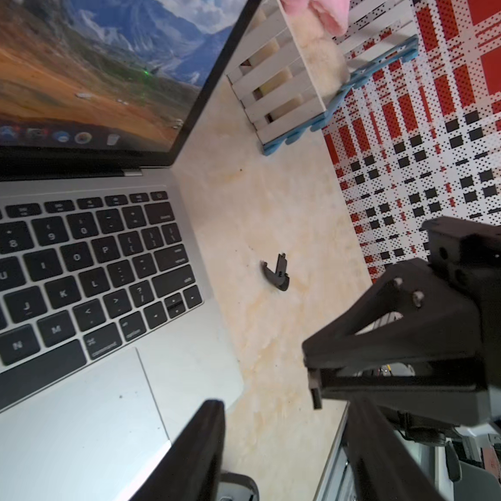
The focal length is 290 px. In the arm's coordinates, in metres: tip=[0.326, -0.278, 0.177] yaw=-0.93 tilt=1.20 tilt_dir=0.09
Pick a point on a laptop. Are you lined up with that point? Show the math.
Laptop: at (50, 350)
Spot straight below the gripper: (81, 410)
Gap right in the image ≈ -0.026 m
Gap up in the image ≈ 0.029 m
Image right, in the arm's axes = (cos(yaw), sin(yaw)) = (cos(-0.93), sin(-0.93)) = (0.598, -0.802)
Image up, in the arm's axes = (-sin(yaw), cos(yaw)) = (0.802, 0.598)
Move = gap right · image right + gap up · image up = -0.026 · (0.598, -0.802) + 0.029 · (0.802, 0.598) = (0.008, 0.038) m
New position = tip + move = (0.326, -0.278) + (0.008, 0.038) = (0.334, -0.240) m
Length of the move = √(0.008² + 0.038²) = 0.039 m
Lined up (within 0.02 m)? 0.039 ≥ 0.02, so no
